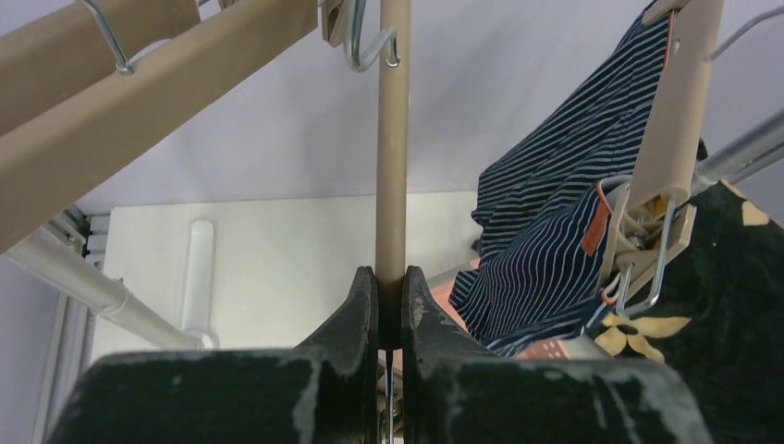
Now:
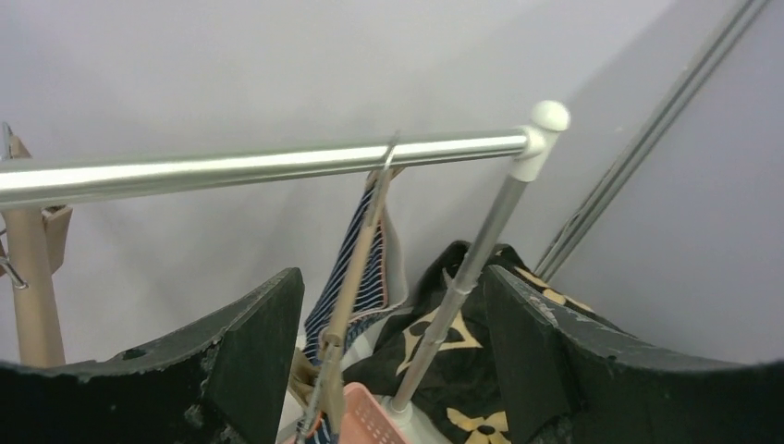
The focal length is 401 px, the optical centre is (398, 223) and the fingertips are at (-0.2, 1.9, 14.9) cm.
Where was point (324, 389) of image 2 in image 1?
[659, 258]
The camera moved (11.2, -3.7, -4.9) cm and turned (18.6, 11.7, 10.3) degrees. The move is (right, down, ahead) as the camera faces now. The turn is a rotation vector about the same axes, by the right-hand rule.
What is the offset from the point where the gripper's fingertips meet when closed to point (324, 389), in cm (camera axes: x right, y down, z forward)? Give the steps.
Match in image 1: (659, 258)
Lens distortion: small
Without the rotation = (659, 258) rotated by (-18.6, -11.7, -10.3) degrees = (580, 346)
Shift in x = 580 − 324 = 256 px
Pixels from centre = 580 − 398 = 182 px
Depth = (focal length × move right − pixels from centre × move ahead) / shift = (401 × 11.2 − 182 × (-4.9)) / 256 = (4491.2 − (-891.8)) / 256 = 5383 / 256 = 21.0 cm
Right of the camera = (x − centre x) × depth / focal length = (324 − 398) × 21.0 / 401 = -3.9 cm
Down from the camera = (y − centre y) × depth / focal length = (389 − 223) × 21.0 / 401 = 8.7 cm
Offset = (right, down, depth) − fingertips = (-3.9, 8.7, 21.0) − (-0.2, 1.9, 14.9) = (-3.7, 6.8, 6.1) cm
Would the fingertips close on that exact spot? no
